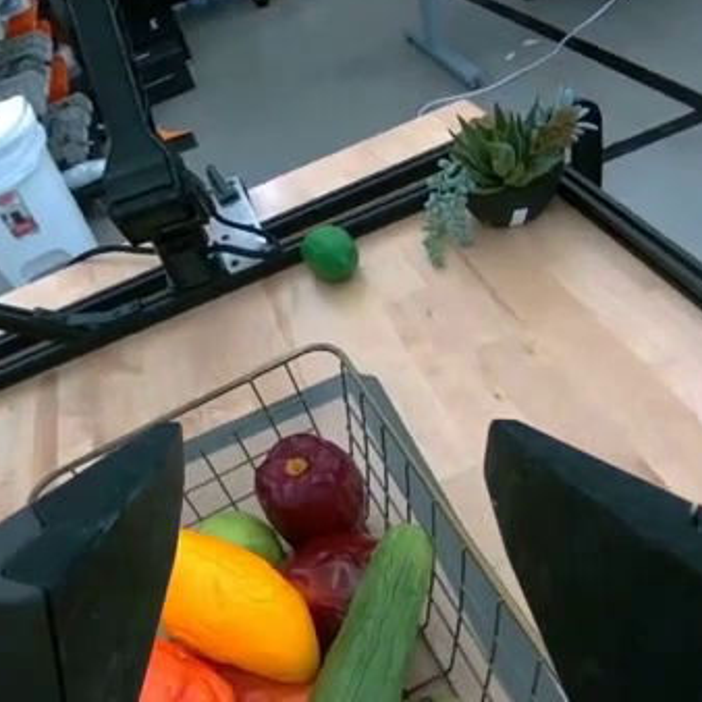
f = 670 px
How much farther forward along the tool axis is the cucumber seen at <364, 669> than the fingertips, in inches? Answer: 5.5 in
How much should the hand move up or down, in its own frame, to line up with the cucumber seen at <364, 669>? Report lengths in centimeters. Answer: Down: 19.8 cm
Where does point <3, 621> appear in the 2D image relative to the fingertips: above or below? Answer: Below
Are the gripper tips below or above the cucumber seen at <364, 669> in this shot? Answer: Above
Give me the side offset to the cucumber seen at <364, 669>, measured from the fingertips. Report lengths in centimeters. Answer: Right: 3.4 cm
